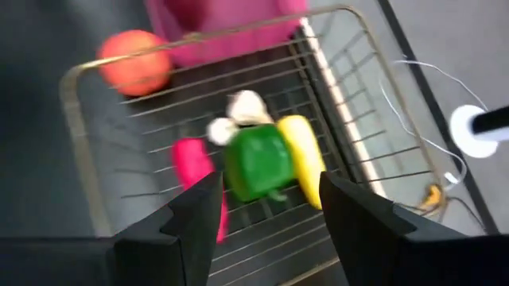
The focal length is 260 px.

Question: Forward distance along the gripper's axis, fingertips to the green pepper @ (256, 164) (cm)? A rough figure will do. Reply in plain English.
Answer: The green pepper @ (256, 164) is 14 cm ahead.

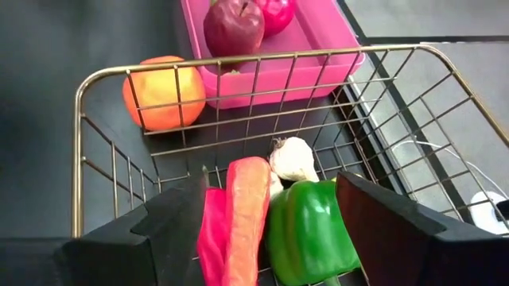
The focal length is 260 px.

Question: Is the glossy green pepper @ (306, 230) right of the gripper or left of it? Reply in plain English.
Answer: Easy: right.

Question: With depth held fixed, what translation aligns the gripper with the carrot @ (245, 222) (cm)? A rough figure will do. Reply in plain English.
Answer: That's 2 cm left and 7 cm down.

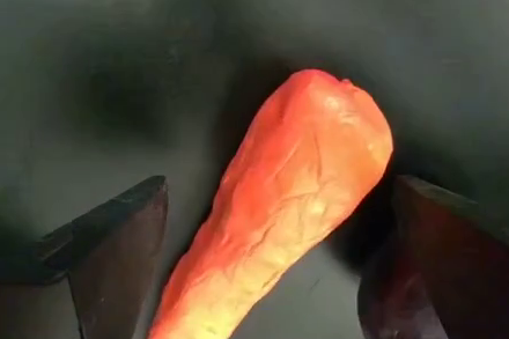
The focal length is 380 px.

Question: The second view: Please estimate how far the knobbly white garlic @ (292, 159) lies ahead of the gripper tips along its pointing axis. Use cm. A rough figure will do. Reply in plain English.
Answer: Looks like 13 cm.

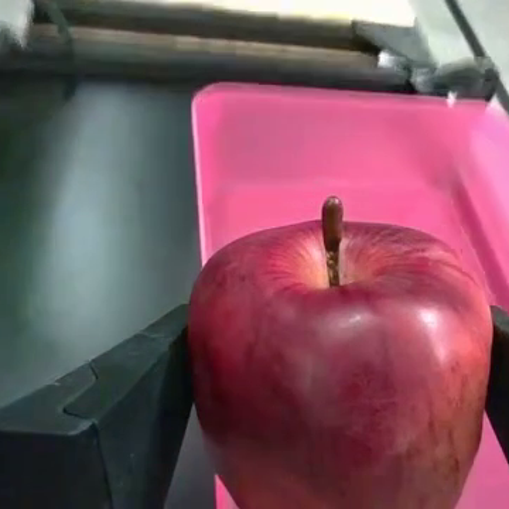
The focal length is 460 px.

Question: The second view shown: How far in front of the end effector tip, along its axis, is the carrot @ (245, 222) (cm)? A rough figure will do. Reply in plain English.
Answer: The carrot @ (245, 222) is 6 cm ahead.

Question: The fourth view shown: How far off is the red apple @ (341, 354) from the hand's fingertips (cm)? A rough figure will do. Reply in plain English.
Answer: 4 cm in a straight line.

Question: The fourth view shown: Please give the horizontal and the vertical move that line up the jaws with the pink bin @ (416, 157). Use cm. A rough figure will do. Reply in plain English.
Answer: Shift 6 cm right and 1 cm up.

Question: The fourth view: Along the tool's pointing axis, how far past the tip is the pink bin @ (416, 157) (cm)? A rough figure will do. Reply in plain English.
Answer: Around 21 cm forward.

